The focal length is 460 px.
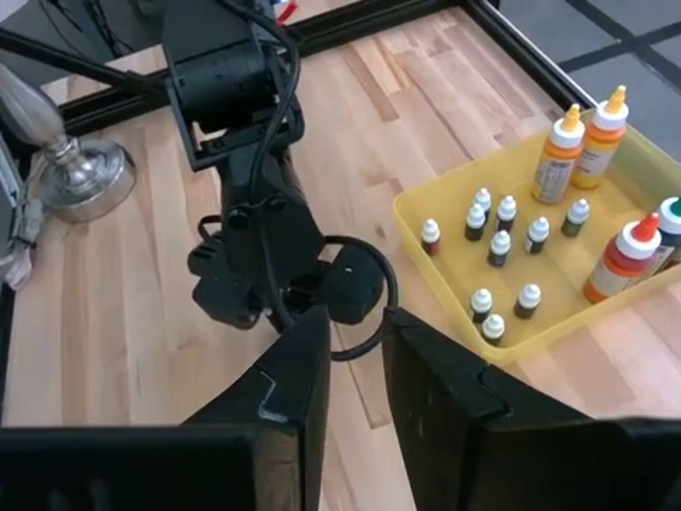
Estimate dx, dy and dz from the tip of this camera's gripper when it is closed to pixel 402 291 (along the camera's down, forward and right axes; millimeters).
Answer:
(19, 372, 58)

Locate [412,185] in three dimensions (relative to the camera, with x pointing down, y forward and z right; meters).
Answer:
(-0.084, 0.557, 0.085)

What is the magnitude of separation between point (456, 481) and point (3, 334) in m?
0.616

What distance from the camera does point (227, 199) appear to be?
286 mm

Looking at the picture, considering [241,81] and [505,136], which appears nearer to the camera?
[241,81]

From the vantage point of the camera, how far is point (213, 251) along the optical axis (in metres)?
0.423

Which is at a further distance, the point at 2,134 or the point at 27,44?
the point at 2,134

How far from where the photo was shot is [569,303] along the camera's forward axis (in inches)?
17.72

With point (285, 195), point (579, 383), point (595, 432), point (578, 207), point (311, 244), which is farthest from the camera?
point (578, 207)

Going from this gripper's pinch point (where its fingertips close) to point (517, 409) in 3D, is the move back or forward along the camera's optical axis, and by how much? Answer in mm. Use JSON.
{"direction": "back", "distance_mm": 46}

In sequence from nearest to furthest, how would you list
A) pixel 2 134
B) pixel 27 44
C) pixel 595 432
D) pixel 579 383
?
pixel 595 432
pixel 579 383
pixel 27 44
pixel 2 134

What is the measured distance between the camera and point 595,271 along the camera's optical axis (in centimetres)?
42.5

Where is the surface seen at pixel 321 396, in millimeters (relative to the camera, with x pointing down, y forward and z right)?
(23, 75, -3)

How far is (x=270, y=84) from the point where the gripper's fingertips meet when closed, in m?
0.251

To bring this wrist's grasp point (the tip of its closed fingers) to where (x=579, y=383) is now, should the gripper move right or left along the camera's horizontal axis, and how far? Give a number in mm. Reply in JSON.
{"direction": "right", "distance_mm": 202}

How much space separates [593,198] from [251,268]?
0.397 m

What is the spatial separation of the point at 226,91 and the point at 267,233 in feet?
0.340

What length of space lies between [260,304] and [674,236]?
0.336 meters

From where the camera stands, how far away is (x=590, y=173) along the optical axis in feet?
1.637

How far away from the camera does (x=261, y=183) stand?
27.8cm

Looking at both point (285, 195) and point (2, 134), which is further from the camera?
point (2, 134)

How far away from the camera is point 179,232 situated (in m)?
0.571

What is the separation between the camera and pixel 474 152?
571mm

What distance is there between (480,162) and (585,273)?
15.0cm

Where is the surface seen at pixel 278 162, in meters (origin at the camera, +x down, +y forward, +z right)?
(-0.064, 0.318, -0.043)

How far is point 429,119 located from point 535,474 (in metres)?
0.607

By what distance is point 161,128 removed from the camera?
69.1cm
